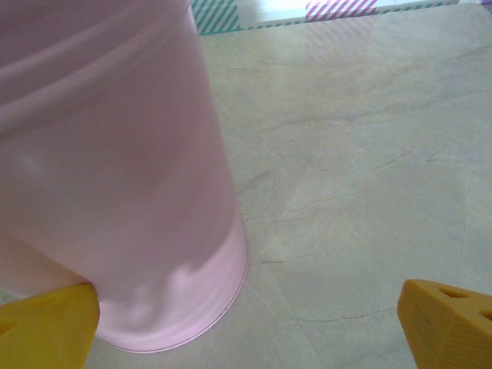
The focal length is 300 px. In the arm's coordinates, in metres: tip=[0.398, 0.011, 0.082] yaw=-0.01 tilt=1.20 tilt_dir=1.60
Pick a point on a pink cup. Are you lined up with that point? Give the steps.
Pink cup: at (118, 201)
Spot straight below the gripper: (264, 355)
Error right in the picture ≈ -0.029 m
Error up in the picture ≈ 0.014 m
Picture right, in the arm's axes = (cos(yaw), sin(yaw)) = (cos(-0.01), sin(-0.01)) = (1.000, -0.010)
Picture up, in the arm's axes = (-sin(yaw), cos(yaw)) = (0.010, 1.000)
Move = error right · picture right + error up · picture up = -0.029 · (1.000, -0.010) + 0.014 · (0.010, 1.000) = (-0.029, 0.014) m
New position = tip + move = (0.398, 0.011) + (-0.029, 0.014) = (0.369, 0.025) m
Length of the move = √((-0.029)² + 0.014²) = 0.032 m
Lined up (within 0.02 m)? 0.032 ≥ 0.02, so no
